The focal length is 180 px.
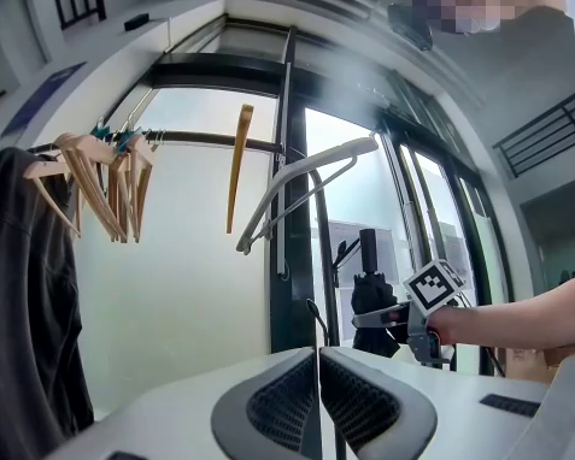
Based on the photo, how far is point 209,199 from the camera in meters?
0.730

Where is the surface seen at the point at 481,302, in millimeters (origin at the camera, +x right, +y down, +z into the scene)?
(1457, 499, 842)

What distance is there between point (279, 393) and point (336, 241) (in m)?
0.749

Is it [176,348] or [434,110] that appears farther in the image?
[434,110]

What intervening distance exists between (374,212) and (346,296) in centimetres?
47.9

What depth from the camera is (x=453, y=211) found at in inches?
45.31

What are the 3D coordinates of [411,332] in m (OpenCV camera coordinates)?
(0.187, 0.153, 0.208)

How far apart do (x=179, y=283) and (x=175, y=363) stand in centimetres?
27.5

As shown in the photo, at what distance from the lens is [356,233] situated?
817mm

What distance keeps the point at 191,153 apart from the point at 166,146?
13.8 centimetres

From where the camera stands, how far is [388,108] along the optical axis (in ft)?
4.150

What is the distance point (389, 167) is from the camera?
1.087 metres

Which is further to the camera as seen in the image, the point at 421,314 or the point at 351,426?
the point at 421,314

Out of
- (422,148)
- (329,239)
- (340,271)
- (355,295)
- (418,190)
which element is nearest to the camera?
(355,295)

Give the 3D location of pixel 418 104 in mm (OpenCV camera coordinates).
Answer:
(1583, -1695, 1786)

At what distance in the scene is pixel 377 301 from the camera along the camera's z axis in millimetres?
282

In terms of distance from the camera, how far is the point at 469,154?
1.776 m

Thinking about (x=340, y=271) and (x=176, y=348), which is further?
(x=340, y=271)

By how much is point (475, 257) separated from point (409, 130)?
46.99 inches

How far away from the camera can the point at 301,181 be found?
847 mm

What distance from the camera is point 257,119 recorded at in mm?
1014

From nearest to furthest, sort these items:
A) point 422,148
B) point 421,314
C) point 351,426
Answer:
point 351,426 < point 421,314 < point 422,148

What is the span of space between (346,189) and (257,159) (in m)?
0.462
